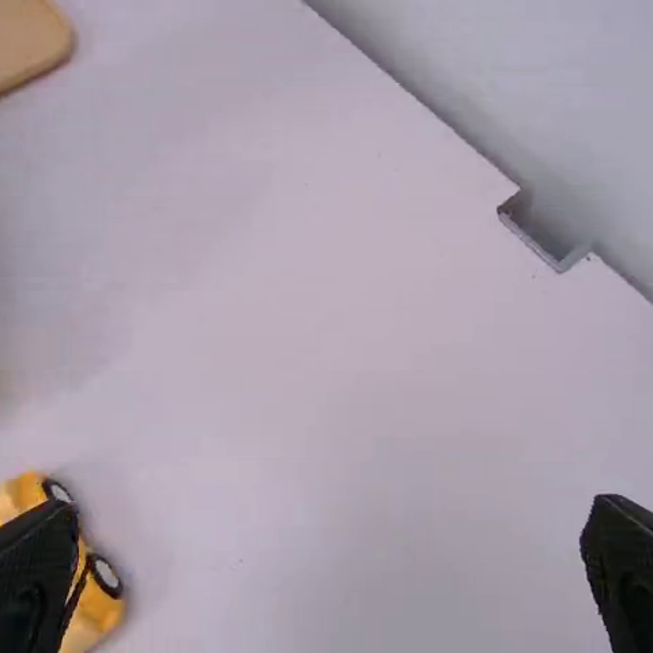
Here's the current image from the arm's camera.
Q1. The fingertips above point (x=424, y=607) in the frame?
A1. Yes.

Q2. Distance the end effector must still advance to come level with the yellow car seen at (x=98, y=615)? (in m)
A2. About 0.101 m.

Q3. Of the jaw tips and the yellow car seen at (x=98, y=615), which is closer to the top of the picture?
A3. The jaw tips are closer to the top edge than the yellow car seen at (x=98, y=615).

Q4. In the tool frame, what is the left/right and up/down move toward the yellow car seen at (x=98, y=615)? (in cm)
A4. Move 11.4 cm left and 16.3 cm down.

